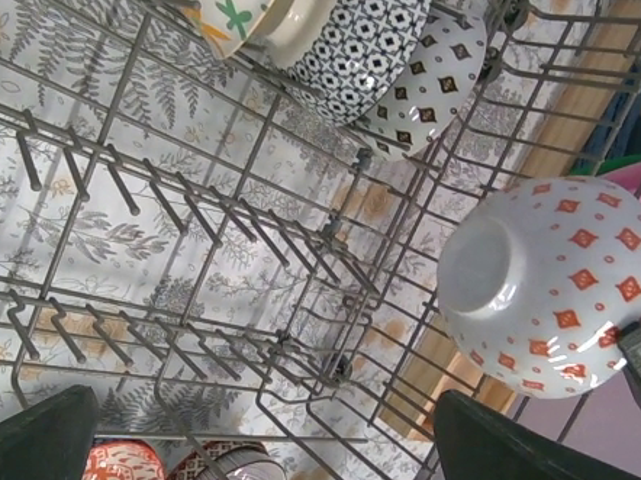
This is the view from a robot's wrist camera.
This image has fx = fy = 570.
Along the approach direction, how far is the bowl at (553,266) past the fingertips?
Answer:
Approximately 3.6 inches.
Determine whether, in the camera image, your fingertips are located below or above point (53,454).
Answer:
The fingertips appear above point (53,454) in the camera image.
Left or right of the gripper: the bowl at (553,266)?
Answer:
That's right.
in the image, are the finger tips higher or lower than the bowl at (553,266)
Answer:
In the image, the finger tips appear lower than the bowl at (553,266).
